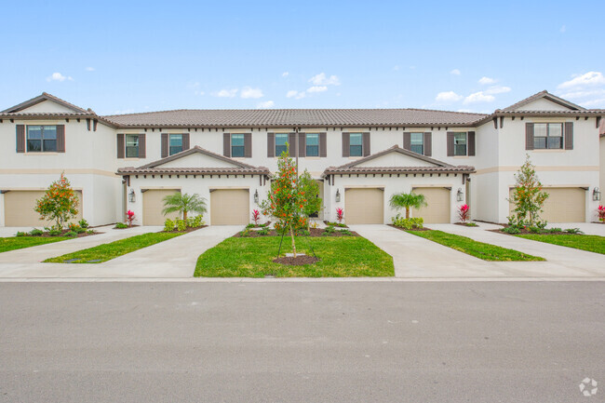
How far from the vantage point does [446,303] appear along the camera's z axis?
556 centimetres

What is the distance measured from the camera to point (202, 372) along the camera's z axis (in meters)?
3.42

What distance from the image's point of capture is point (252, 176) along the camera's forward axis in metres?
18.8

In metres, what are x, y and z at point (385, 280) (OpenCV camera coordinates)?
(1.76, 1.67, 7.06)

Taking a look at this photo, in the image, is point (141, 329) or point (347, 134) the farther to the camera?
point (347, 134)

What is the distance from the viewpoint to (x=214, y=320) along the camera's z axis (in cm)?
485

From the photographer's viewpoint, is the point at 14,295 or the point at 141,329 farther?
the point at 14,295

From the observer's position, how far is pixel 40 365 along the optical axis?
357cm

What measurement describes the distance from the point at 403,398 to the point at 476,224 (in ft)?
54.9

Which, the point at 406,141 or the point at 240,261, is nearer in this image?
the point at 240,261

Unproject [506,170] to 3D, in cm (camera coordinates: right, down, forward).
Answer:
(1149, -173, 1878)

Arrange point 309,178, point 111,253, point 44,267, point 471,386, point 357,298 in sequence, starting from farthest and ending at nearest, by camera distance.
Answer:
point 309,178
point 111,253
point 44,267
point 357,298
point 471,386

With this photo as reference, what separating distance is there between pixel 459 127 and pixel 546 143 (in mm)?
4778

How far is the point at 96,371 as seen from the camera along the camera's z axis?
3.45m

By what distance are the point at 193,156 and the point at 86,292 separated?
14007 millimetres

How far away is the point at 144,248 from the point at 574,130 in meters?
22.9

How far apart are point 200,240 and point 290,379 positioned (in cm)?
1025

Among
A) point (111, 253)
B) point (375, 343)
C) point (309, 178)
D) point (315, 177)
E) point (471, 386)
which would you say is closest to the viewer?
point (471, 386)

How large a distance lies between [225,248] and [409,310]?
673 centimetres

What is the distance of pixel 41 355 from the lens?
380cm

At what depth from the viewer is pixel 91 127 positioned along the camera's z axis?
18500 mm

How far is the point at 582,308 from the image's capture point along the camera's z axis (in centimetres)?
528

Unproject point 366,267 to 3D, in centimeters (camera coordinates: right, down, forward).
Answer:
(152, 158, 797)
